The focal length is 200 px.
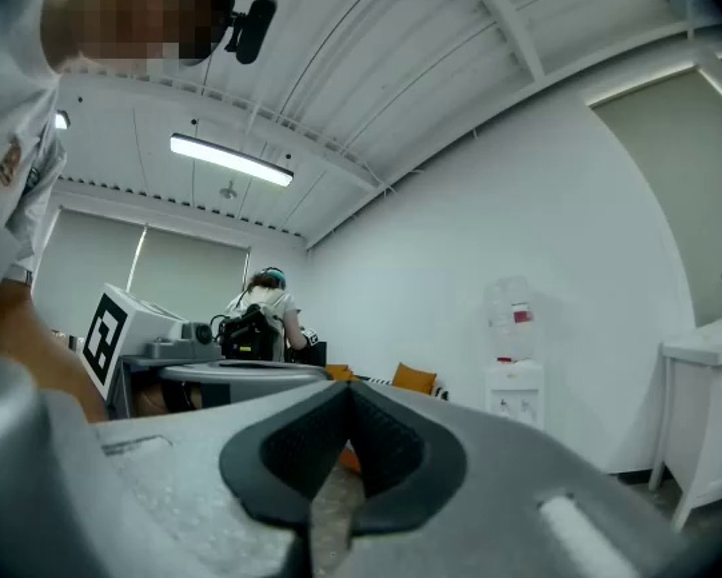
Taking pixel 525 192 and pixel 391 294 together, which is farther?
pixel 391 294

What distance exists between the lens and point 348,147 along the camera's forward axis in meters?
1.879

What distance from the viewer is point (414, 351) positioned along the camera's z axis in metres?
1.730

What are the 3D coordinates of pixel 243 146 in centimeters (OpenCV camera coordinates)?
(-117.9, -143.5, 157.5)

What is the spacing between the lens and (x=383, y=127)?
165.1 centimetres

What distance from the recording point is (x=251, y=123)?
1.295 m

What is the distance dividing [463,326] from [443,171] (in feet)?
4.819

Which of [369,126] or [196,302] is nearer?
[369,126]

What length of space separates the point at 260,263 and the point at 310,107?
8.205 ft

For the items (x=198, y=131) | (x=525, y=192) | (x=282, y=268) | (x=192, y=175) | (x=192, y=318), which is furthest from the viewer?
(x=282, y=268)

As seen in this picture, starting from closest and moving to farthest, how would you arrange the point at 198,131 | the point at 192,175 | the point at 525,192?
the point at 525,192 → the point at 198,131 → the point at 192,175

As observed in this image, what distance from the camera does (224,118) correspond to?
1.181m

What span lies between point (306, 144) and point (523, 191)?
6.431 ft

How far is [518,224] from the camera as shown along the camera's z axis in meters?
1.192

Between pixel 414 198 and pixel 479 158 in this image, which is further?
pixel 414 198

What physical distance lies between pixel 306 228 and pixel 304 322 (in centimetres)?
165.0

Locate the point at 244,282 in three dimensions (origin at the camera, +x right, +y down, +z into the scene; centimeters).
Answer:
(-193.0, -9.8, 306.2)

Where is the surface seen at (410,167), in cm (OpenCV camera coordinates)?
(53.7, -129.2, 191.7)

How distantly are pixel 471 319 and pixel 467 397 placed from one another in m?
0.570

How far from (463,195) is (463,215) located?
0.640 ft

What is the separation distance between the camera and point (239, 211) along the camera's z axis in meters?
2.757

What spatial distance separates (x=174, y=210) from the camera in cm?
225.9

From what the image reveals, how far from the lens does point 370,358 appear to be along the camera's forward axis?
2.128 meters
